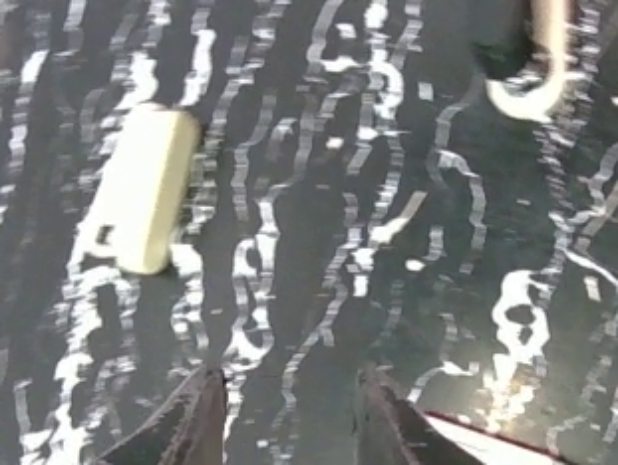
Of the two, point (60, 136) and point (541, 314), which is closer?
point (541, 314)

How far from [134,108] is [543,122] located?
0.289 m

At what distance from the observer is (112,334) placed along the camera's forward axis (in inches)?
20.31

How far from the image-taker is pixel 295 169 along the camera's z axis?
1.521ft

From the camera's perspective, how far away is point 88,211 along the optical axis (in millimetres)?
552

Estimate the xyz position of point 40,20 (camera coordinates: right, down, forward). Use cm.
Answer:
(-21.4, -16.8, 62.9)

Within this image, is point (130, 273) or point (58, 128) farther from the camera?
point (58, 128)

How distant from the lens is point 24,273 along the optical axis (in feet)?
1.894

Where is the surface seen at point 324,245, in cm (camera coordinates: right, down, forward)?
(0.9, 0.8, 44.2)

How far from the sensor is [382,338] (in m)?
0.410

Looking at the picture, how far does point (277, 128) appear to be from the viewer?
0.478 meters

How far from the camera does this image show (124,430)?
492 mm

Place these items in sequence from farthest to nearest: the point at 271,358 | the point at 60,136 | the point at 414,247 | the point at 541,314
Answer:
the point at 60,136 → the point at 271,358 → the point at 414,247 → the point at 541,314

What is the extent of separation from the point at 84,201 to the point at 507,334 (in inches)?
12.72

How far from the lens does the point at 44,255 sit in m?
0.569

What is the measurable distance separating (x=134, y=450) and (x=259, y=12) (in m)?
0.439

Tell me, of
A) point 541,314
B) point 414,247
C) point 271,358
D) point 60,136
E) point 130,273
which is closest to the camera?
point 541,314

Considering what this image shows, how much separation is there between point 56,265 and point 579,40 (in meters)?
0.377

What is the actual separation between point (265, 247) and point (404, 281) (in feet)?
0.308

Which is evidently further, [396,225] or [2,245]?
[2,245]

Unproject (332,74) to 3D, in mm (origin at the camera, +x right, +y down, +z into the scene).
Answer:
(14, -92, 464)

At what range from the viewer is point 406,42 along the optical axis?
17.42 inches

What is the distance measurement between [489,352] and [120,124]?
0.314 metres
